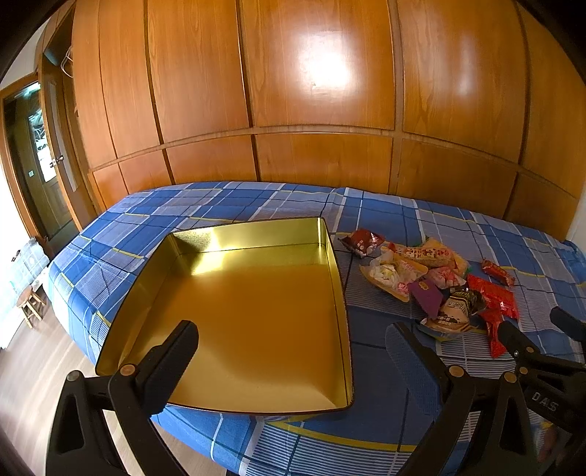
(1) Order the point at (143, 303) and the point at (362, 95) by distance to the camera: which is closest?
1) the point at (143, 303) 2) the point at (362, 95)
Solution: 1
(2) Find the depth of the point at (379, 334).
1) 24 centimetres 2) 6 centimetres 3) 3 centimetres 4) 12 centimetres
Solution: 1
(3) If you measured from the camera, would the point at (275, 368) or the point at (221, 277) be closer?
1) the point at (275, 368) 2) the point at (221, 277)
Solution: 1
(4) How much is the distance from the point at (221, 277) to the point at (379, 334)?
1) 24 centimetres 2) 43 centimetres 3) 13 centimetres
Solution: 1
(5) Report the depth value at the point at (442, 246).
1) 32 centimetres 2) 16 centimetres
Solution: 1
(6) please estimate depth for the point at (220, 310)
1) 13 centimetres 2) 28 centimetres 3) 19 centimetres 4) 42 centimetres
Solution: 2
